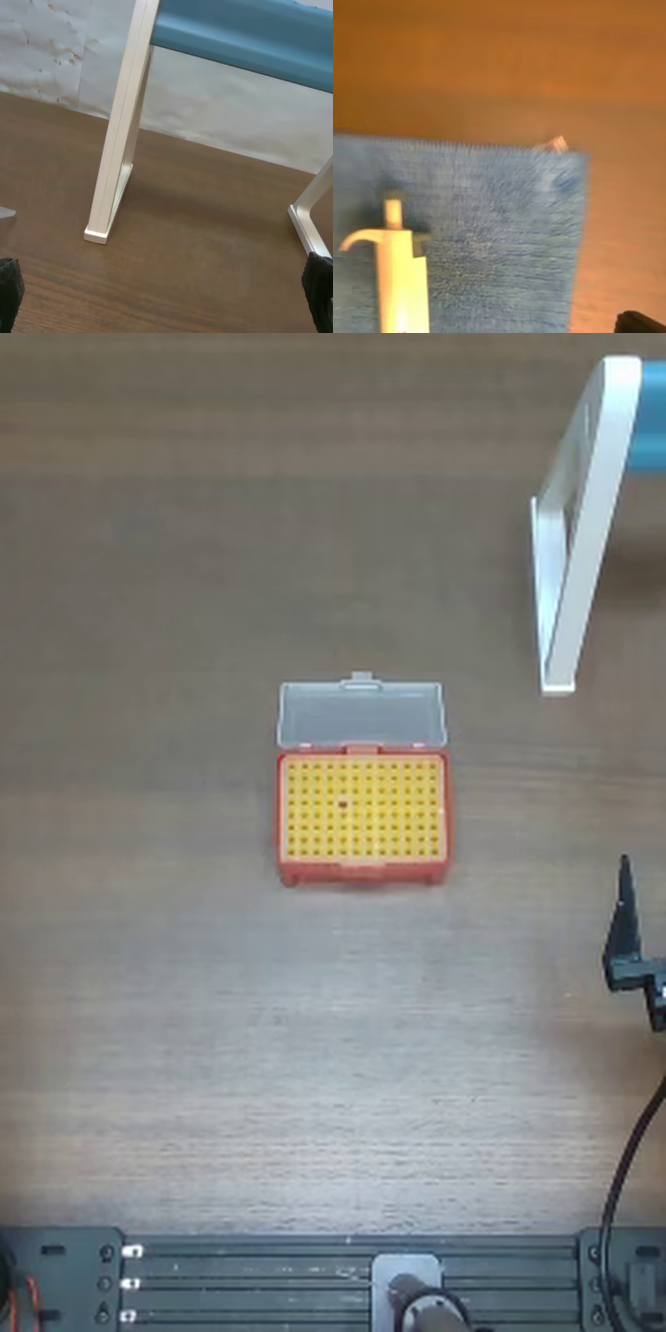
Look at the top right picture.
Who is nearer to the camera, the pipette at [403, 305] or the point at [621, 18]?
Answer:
the pipette at [403, 305]
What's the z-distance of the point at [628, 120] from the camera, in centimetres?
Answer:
approximately 30.2cm
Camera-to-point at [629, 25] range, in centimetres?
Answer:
approximately 30.6cm
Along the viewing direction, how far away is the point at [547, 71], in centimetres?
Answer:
approximately 29.5cm
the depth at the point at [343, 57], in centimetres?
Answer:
approximately 27.3cm
